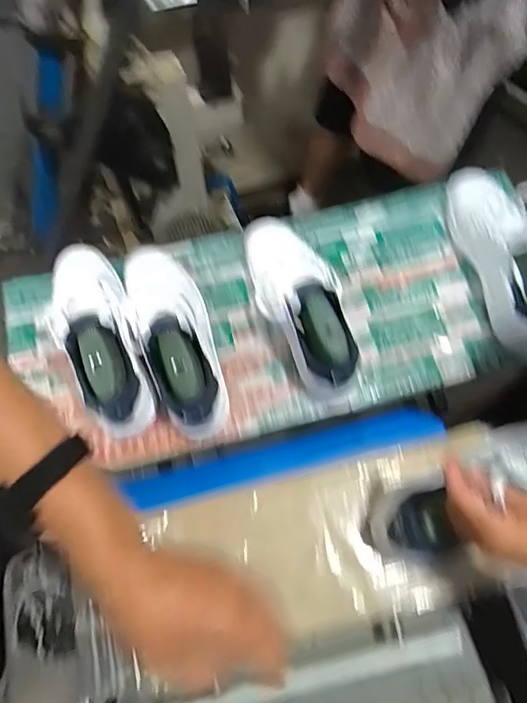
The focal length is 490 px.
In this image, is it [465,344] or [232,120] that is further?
[232,120]

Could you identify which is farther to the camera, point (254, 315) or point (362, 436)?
point (254, 315)

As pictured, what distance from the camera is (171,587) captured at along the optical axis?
0.370 meters

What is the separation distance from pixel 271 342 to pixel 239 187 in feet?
3.205

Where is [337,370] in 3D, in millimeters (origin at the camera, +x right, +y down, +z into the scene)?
(92, 23, 610)

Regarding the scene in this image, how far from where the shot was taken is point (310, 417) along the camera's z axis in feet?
2.218

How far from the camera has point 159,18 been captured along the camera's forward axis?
100.7 cm

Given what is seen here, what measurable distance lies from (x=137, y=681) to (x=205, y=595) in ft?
0.640

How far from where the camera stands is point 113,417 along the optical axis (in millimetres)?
592

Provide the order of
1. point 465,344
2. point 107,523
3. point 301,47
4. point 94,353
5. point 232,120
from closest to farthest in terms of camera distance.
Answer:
1. point 107,523
2. point 94,353
3. point 465,344
4. point 232,120
5. point 301,47

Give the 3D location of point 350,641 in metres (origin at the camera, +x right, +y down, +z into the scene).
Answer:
(0.090, 0.299, 0.517)

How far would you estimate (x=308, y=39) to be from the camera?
1.145m

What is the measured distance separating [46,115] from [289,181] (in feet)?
2.754

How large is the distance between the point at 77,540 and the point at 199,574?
0.094 metres

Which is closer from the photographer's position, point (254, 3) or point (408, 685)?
point (408, 685)

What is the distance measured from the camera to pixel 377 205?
2.581 ft

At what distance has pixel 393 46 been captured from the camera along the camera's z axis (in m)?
0.885

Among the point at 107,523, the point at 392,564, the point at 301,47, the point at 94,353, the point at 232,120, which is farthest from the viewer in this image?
the point at 301,47

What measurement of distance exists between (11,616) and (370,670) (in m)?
0.376

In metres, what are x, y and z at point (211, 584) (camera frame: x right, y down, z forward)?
(-0.039, 0.175, 0.377)

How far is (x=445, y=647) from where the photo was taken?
51.1 centimetres

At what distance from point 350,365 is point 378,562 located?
22.1 cm

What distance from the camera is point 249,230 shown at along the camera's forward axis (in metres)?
0.741
